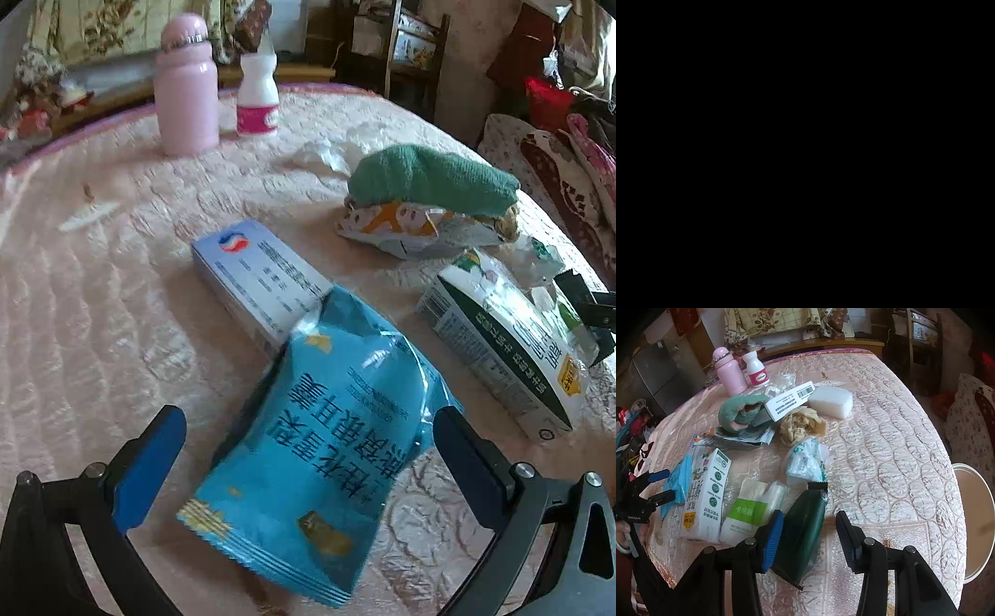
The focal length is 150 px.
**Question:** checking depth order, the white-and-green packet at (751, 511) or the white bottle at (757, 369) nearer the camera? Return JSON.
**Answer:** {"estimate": "white-and-green packet"}

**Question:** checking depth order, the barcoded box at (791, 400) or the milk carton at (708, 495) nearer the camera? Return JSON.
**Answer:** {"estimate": "milk carton"}

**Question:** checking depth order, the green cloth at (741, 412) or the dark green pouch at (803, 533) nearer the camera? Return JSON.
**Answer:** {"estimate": "dark green pouch"}

